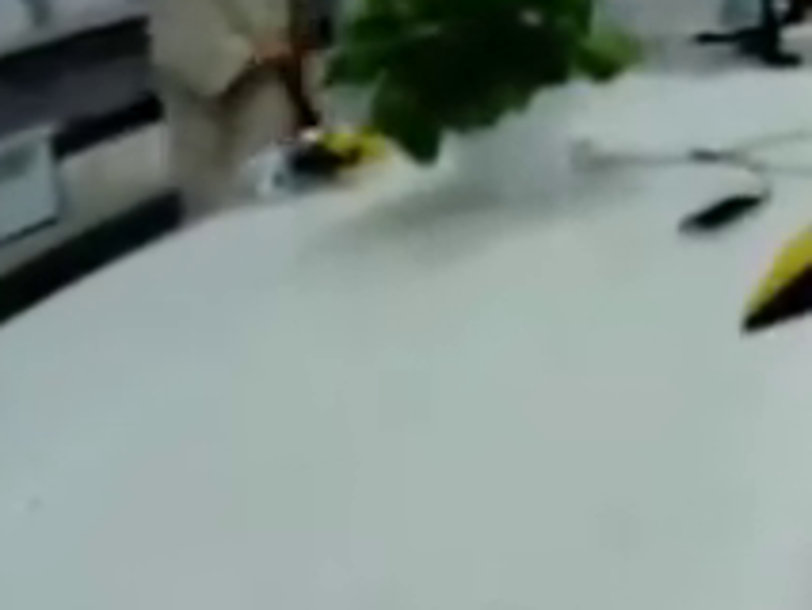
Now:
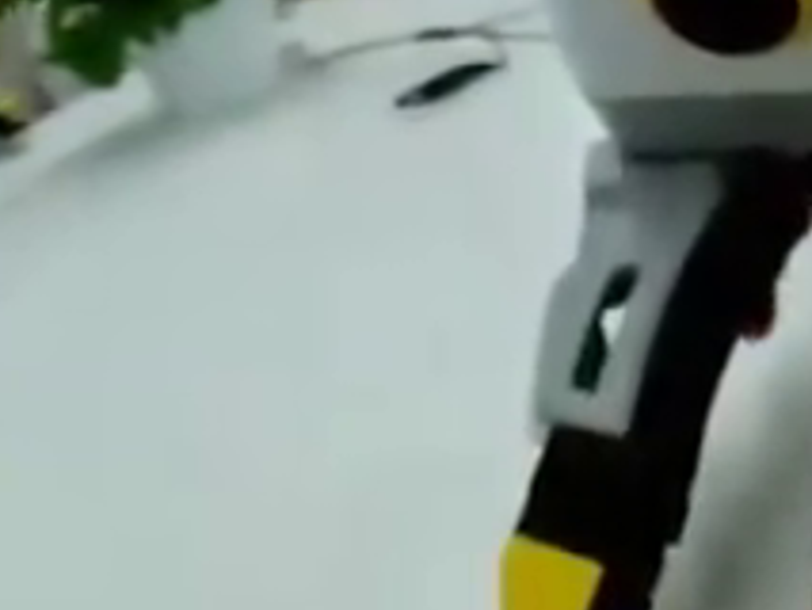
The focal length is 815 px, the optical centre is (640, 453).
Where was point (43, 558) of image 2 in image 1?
[431, 532]
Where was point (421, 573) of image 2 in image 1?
[700, 575]
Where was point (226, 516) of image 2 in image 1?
[572, 525]
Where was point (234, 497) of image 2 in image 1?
[577, 515]
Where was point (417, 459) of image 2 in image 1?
[702, 509]
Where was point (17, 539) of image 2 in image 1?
[406, 517]
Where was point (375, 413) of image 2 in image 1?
[674, 476]
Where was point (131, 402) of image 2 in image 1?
[490, 439]
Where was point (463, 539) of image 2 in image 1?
[728, 560]
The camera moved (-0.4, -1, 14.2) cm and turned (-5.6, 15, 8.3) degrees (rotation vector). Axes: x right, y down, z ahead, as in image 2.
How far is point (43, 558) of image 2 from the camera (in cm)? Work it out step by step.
In image 1: (431, 532)
Lens distortion: too large to triangulate
Depth ≈ 20.6 cm
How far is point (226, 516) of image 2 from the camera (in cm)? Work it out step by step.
In image 1: (572, 525)
Lens distortion: too large to triangulate
Depth ≈ 21.7 cm
